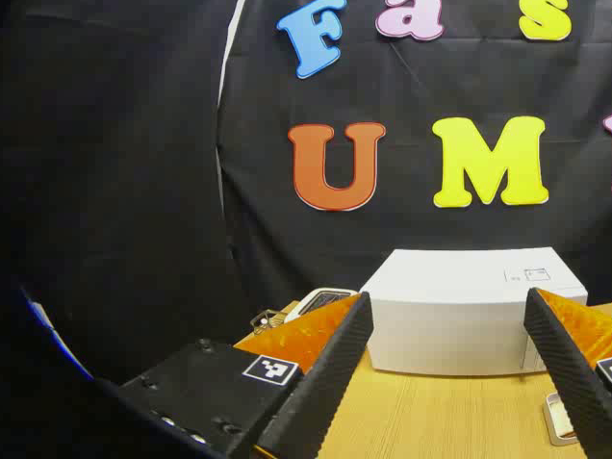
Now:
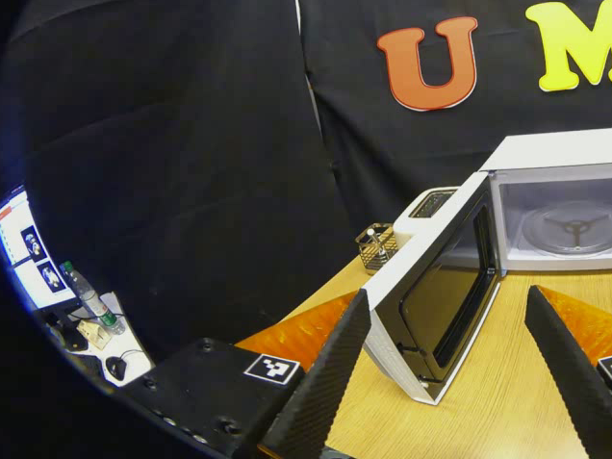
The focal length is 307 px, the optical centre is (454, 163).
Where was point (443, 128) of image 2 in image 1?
[339, 229]
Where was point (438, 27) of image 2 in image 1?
[348, 129]
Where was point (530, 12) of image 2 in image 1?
[437, 127]
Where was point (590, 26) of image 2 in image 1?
[491, 145]
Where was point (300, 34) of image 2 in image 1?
[219, 103]
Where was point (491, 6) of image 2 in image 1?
[401, 113]
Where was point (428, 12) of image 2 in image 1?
[342, 110]
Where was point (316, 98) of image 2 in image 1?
[222, 175]
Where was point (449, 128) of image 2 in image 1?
[345, 230]
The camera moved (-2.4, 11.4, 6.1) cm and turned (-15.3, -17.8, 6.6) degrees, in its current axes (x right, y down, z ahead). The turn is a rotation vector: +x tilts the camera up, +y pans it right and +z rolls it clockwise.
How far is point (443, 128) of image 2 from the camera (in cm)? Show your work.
Match in image 1: (339, 229)
Lens distortion: too large to triangulate
Depth ≈ 88.0 cm
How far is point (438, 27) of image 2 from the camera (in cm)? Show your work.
Match in image 1: (348, 129)
Lens distortion: too large to triangulate
Depth ≈ 81.6 cm
